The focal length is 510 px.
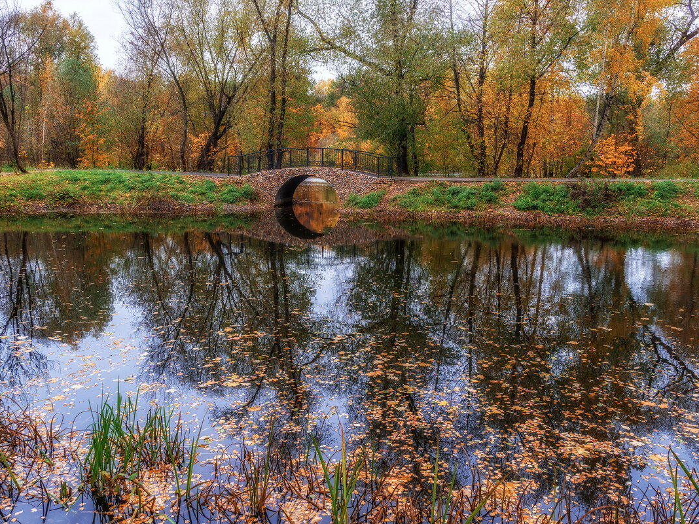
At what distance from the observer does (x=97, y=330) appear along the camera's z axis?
770 cm

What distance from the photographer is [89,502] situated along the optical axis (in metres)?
3.85

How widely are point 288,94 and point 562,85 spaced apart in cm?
1402

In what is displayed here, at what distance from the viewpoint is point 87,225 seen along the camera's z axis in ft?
64.5

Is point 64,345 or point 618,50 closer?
point 64,345

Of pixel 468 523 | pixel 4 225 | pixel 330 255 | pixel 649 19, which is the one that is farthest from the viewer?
pixel 649 19

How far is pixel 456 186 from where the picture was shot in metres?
24.1

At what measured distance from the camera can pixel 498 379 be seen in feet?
20.0

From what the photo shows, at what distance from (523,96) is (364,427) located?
901 inches

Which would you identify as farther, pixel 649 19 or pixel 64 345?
pixel 649 19

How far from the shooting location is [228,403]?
17.8ft

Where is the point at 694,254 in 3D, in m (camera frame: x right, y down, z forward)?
(9.67, -0.20, 14.31)

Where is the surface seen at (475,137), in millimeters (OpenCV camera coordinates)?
(6429, -6378, 26079)

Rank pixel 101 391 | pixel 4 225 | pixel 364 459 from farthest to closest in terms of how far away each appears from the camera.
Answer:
pixel 4 225
pixel 101 391
pixel 364 459

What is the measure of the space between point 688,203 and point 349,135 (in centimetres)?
1768

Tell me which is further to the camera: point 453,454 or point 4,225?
point 4,225

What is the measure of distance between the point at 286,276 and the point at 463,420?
721 centimetres

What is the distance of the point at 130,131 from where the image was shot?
32594mm

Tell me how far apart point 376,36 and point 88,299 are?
20.6 metres

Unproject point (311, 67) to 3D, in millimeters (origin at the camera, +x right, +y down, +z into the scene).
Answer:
(-2149, -10942, 28672)

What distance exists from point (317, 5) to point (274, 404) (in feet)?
86.6

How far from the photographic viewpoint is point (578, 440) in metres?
4.74

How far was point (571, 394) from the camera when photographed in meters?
5.72
